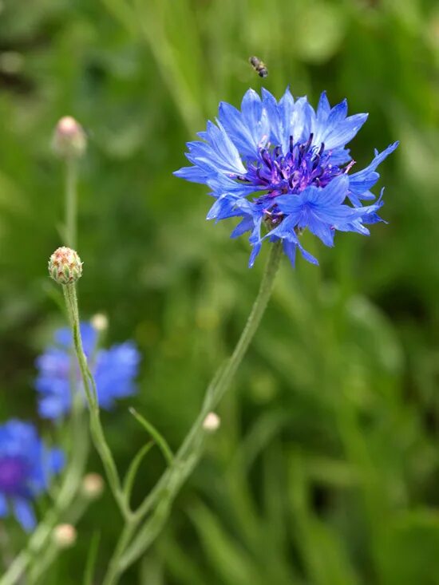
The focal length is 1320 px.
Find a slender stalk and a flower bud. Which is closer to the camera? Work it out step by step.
Slender stalk: at (190, 443), depth ≈ 26.9 cm
Flower bud: at (69, 138), depth ≈ 35.2 cm
Comparison: 26.9 < 35.2
Closer: slender stalk
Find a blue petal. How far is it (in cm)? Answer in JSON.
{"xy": [255, 118], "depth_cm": 26.0}
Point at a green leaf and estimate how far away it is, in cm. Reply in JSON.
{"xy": [135, 468], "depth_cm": 26.7}
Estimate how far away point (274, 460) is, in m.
0.447
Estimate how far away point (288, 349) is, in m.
0.446
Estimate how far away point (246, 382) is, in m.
0.460
